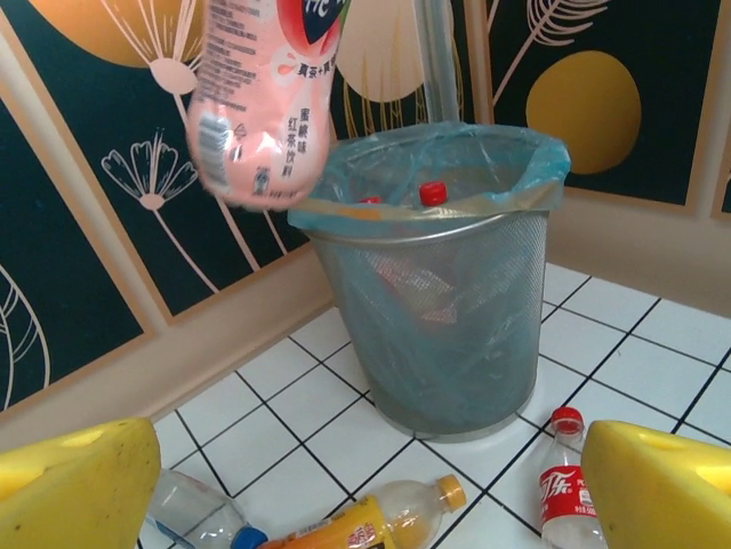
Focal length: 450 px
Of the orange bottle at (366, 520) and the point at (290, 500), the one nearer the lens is the orange bottle at (366, 520).
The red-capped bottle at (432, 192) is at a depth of 507 millimeters.
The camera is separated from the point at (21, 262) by 522 millimeters.
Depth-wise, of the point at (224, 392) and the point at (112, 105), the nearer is the point at (112, 105).
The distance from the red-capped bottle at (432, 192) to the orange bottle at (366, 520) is 337 millimeters.
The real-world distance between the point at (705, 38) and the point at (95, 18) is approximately 693 millimeters.
